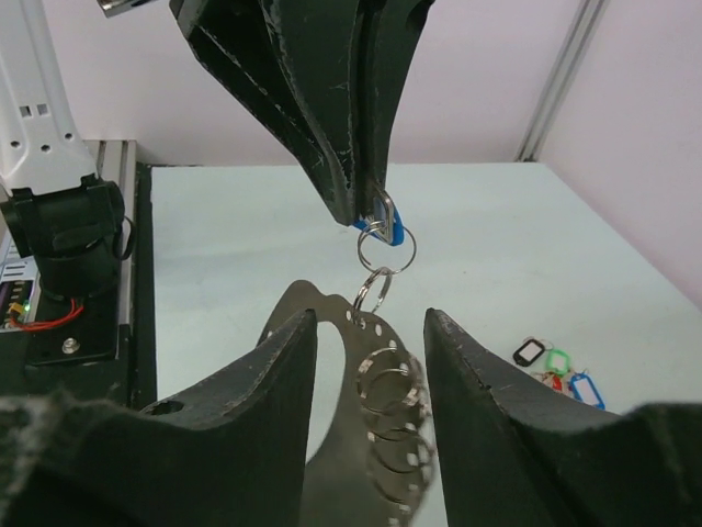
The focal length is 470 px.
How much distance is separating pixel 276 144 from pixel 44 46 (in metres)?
0.47

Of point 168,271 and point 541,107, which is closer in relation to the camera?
point 168,271

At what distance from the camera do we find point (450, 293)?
0.58m

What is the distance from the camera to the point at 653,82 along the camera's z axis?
2.253 ft

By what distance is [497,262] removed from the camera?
0.65 meters

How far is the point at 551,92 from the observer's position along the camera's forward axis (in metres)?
0.86

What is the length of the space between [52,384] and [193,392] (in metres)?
0.41

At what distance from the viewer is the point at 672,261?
67.9 cm

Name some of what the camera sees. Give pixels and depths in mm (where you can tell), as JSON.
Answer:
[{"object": "blue key", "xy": [394, 231], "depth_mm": 154}, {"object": "keyring", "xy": [372, 290]}]

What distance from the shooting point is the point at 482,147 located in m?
0.92

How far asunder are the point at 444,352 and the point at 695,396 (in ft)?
1.87

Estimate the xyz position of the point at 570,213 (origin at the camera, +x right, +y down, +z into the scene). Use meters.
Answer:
(0.371, -0.084, 0.777)

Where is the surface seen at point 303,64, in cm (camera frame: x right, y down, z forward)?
(-1.0, -4.2, 10.1)

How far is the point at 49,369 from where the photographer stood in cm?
42.3

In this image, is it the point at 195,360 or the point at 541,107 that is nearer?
the point at 195,360

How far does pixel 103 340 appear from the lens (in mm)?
445

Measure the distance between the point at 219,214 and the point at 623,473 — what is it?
24.90 inches

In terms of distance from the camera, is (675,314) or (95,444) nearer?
(95,444)
